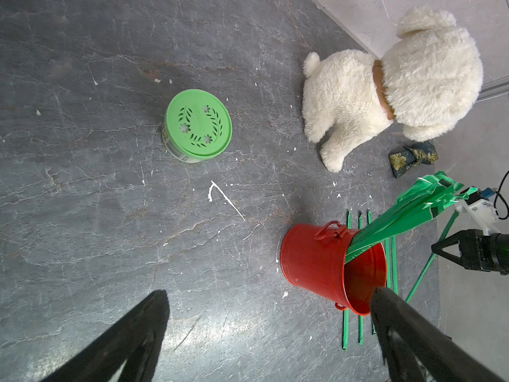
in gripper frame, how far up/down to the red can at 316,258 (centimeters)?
down: 11.1

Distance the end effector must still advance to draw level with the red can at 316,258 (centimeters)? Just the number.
13.6

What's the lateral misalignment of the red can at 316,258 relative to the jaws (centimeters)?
right: 5.7

